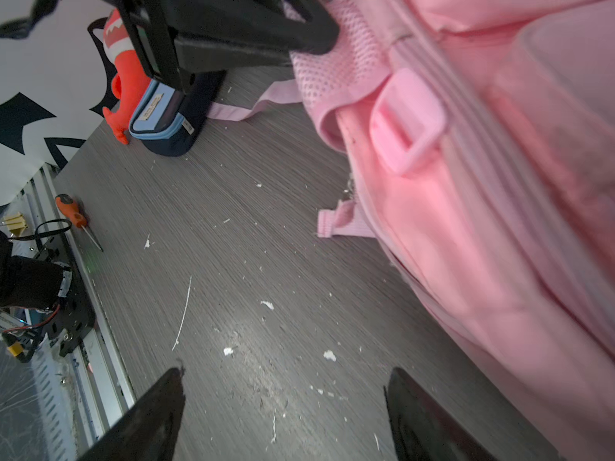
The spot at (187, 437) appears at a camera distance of 24.2 centimeters.
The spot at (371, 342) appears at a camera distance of 22.3 centimeters.
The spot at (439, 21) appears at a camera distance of 13.2 centimeters.
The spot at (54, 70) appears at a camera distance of 45.0 centimeters.
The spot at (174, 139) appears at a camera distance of 35.0 centimeters.
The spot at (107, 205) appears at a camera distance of 39.6 centimeters.
